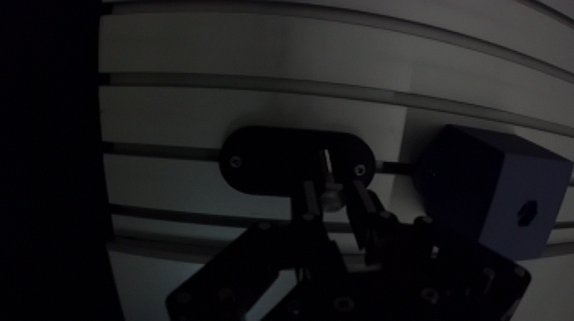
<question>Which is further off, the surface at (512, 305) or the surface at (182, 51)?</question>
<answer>surface at (182, 51)</answer>
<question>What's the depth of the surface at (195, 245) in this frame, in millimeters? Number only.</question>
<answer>243</answer>
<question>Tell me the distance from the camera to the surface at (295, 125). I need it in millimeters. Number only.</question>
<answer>213</answer>
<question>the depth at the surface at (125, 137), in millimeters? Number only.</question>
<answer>213</answer>
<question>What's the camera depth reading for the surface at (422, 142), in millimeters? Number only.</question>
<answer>218</answer>
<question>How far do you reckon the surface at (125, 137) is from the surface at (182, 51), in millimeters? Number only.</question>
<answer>73</answer>
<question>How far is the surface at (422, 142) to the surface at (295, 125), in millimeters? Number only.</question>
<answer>93</answer>
